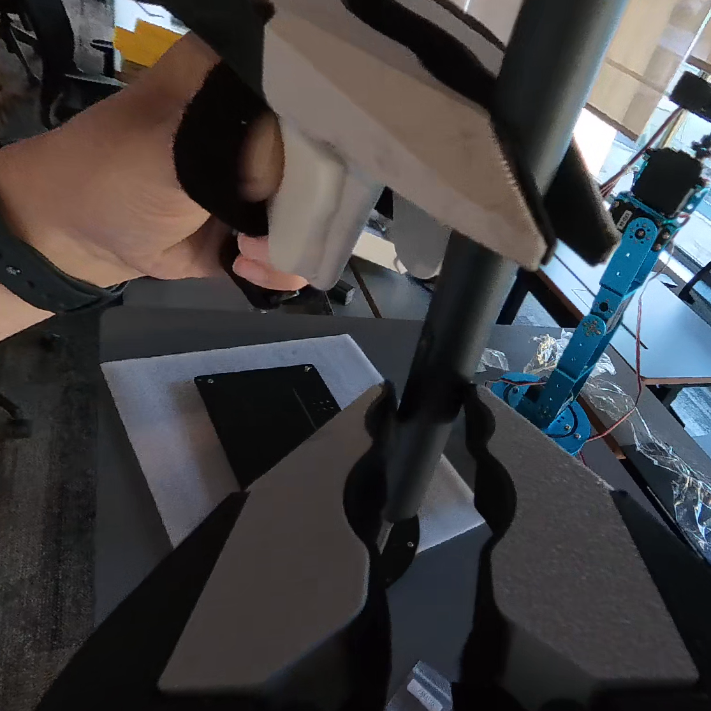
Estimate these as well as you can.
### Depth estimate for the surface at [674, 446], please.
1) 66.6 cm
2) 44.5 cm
1) 66.6 cm

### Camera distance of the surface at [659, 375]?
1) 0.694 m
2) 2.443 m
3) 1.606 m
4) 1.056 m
3) 1.606 m

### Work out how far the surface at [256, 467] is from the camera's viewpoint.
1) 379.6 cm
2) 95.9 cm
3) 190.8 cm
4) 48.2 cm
4) 48.2 cm

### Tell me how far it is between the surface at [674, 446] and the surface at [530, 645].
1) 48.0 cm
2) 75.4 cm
2) 75.4 cm

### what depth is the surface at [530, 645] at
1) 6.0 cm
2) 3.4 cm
1) 6.0 cm

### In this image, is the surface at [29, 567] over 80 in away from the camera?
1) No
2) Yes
1) No

